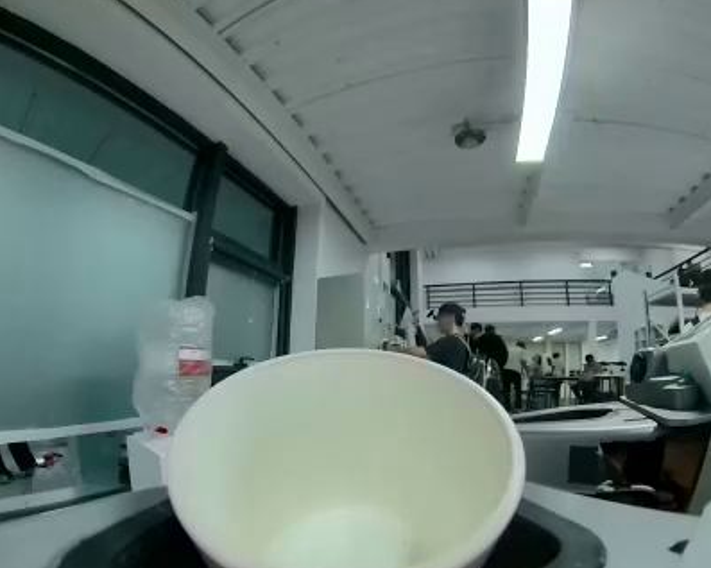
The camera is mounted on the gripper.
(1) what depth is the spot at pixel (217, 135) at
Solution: 162 centimetres.
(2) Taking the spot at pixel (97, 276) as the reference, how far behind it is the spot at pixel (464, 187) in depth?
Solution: 165 centimetres.
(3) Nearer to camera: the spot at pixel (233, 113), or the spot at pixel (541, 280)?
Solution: The spot at pixel (233, 113).
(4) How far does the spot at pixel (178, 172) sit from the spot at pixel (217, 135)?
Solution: 35 centimetres.
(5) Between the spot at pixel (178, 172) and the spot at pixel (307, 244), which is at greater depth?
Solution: The spot at pixel (307, 244).
